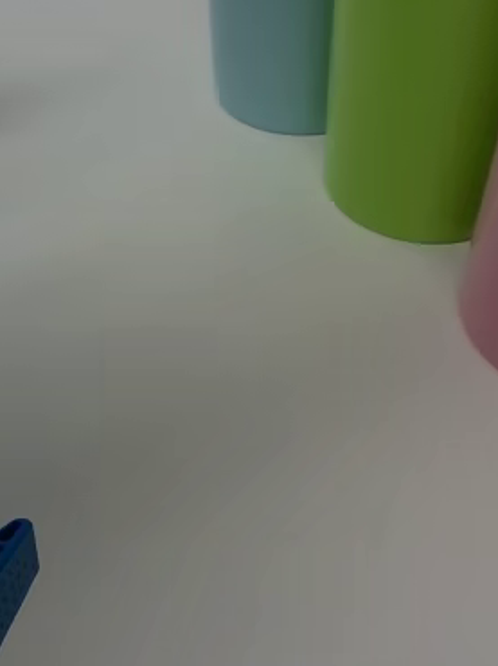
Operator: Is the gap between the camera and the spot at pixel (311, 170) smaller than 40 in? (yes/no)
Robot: Yes
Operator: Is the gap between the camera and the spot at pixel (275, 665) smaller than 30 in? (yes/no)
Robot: Yes
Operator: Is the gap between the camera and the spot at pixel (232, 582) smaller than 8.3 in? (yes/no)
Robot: No
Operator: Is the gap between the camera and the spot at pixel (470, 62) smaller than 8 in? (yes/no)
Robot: No
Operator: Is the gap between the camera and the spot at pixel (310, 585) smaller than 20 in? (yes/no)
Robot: Yes
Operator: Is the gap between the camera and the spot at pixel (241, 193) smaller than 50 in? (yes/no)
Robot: Yes
